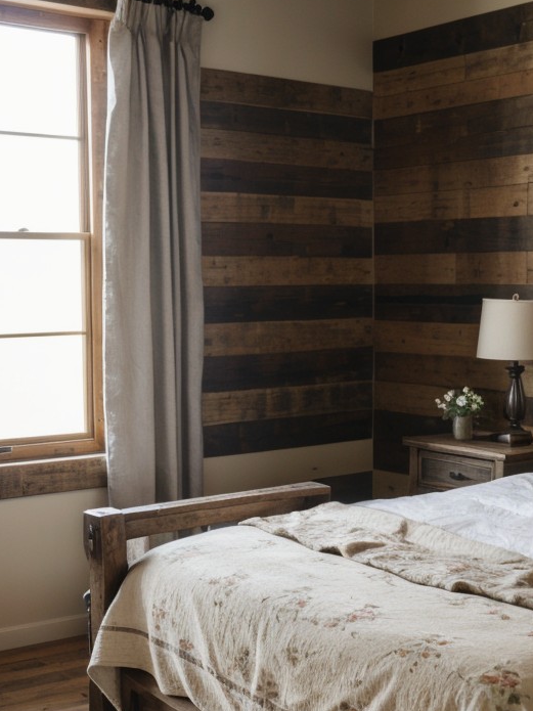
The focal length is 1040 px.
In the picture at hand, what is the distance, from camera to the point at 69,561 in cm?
435

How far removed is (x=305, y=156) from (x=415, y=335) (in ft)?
3.36

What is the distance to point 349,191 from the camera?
16.9 feet

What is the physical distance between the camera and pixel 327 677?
234cm

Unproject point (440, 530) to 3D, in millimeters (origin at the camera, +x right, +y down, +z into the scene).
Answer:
(508, 511, 3020)

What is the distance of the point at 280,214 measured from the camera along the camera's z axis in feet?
16.1

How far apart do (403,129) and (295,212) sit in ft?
2.33

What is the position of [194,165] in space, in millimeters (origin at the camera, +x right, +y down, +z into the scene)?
(-309, -823, 4481)

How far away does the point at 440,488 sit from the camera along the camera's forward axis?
4513 mm

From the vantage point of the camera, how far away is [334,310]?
513 cm

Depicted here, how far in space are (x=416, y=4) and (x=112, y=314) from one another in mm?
2187

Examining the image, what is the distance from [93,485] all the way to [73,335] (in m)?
0.64

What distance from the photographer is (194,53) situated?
4472 millimetres

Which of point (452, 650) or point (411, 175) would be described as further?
point (411, 175)

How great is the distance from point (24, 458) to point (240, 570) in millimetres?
1732

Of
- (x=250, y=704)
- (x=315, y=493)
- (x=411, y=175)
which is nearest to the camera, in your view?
(x=250, y=704)

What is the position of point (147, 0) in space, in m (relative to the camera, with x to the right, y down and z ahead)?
(-0.50, -1.49, 4.33)

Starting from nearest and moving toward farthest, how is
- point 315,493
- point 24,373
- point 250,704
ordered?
point 250,704
point 315,493
point 24,373

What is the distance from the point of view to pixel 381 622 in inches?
92.5

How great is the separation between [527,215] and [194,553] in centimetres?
237

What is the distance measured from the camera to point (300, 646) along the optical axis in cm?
243

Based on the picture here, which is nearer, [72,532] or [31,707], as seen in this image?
[31,707]

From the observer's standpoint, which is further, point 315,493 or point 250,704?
point 315,493
